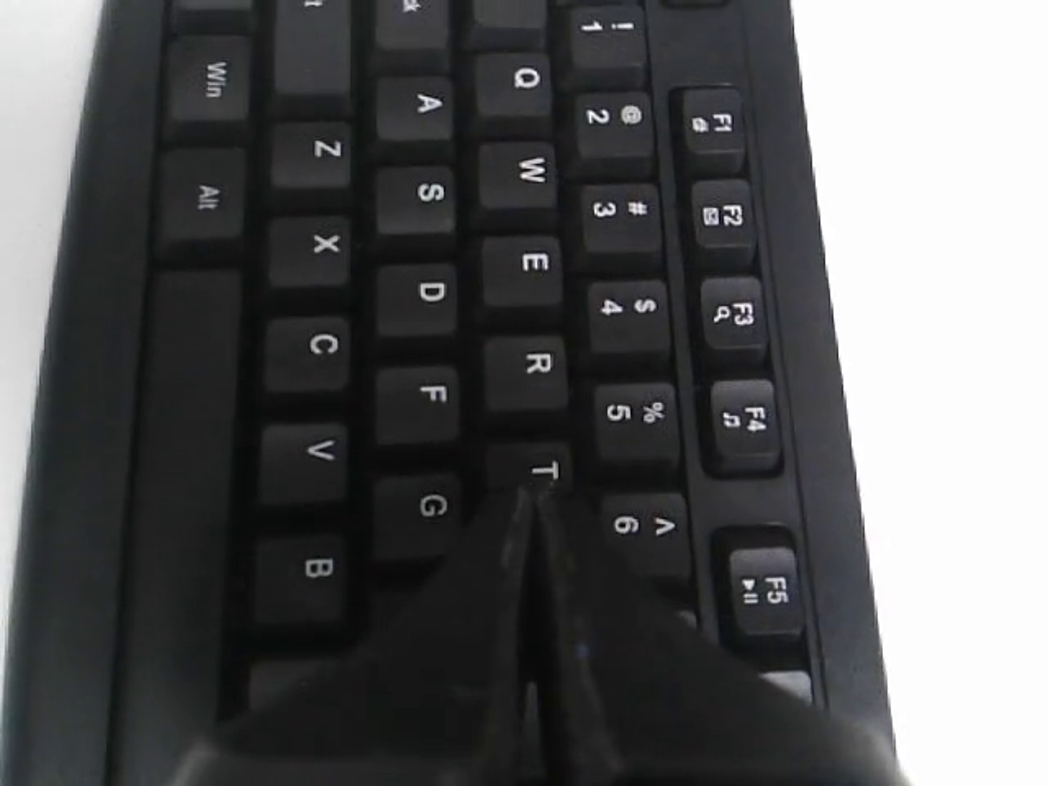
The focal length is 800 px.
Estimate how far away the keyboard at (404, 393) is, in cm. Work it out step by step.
Actual size ≈ 14.6 cm
Edges: (41, 393), (842, 393)
Apparent size = 842 - 41 = 801 px
Distance = focal length × actual size / apparent size = 800 × 14.6 / 801 = 14.6 cm
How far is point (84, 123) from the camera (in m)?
0.162
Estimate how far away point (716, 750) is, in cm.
5.3
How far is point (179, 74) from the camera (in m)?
0.159
